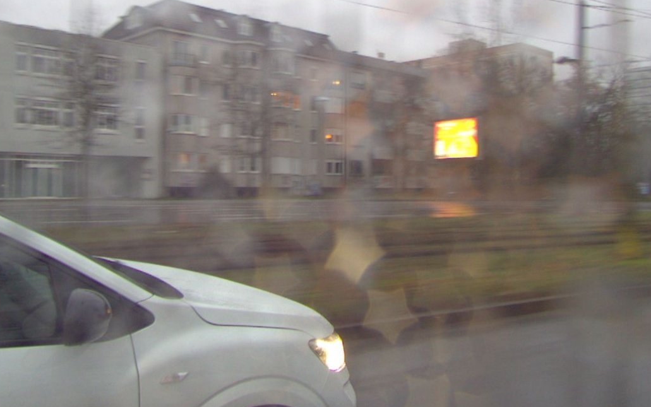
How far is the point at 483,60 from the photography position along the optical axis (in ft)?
75.8

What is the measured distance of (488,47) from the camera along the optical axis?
23.5m

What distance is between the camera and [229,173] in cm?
5242

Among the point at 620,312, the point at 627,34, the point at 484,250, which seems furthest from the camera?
the point at 484,250

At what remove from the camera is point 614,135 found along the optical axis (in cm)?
1040

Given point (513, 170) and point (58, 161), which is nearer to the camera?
point (58, 161)

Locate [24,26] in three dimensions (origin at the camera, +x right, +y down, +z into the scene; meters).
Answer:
(-19.33, -10.97, 37.12)

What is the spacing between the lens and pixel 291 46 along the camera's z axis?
183ft

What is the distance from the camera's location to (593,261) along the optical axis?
31.8 ft

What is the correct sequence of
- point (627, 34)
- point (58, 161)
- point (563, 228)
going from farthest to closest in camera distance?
point (58, 161) → point (563, 228) → point (627, 34)

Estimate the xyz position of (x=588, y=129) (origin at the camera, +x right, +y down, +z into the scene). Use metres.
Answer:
(19.20, -5.40, 49.70)

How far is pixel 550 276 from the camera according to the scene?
26.7ft

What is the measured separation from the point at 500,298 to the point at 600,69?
5.01 meters

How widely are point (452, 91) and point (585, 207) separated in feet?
111

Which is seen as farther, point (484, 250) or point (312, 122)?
point (312, 122)

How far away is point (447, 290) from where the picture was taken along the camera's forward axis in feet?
23.5

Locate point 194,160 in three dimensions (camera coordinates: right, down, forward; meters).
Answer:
(-10.67, -3.37, 49.48)

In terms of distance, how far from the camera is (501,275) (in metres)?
7.99

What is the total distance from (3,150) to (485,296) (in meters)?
37.5

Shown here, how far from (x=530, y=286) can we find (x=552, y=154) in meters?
49.0

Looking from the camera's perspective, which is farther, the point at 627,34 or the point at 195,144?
the point at 195,144

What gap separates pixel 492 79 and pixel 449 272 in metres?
16.6

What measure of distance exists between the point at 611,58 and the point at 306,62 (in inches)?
1979
